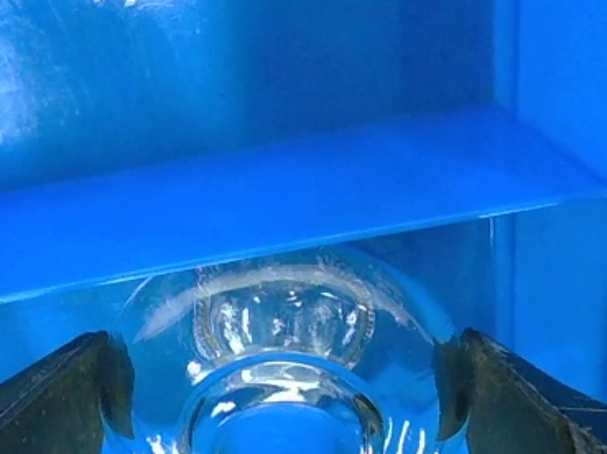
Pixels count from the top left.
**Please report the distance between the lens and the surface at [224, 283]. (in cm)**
12.1 centimeters.

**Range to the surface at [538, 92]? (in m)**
0.142 meters.

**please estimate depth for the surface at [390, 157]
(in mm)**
144 millimeters.

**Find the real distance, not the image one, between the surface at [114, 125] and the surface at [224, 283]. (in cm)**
6.2 centimeters.

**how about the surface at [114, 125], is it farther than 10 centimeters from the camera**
Yep.

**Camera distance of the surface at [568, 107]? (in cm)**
12.9 centimeters.

